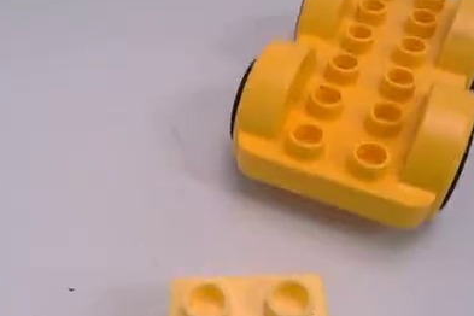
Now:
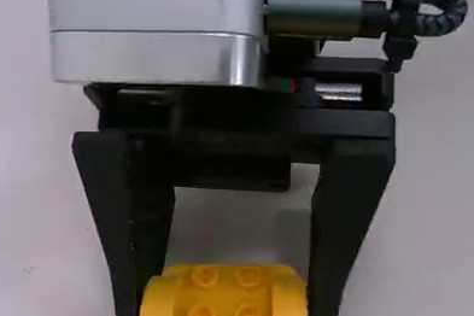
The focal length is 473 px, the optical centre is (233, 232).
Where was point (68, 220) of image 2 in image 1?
out of view
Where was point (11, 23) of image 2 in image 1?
out of view
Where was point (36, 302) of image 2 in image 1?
[170, 6]
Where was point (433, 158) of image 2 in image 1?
out of view
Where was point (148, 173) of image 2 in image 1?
out of view
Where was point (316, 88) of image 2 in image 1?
out of view
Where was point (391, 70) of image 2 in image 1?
moved
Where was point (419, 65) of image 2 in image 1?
out of view
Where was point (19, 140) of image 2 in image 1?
out of view
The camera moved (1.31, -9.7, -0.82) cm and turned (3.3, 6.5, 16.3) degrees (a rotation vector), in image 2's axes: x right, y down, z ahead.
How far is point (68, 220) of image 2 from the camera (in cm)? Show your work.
Match in image 1: out of view, so can't triangulate
Depth: about 22.4 cm
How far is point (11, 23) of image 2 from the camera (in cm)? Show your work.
Match in image 1: out of view, so can't triangulate
Depth: about 33.7 cm
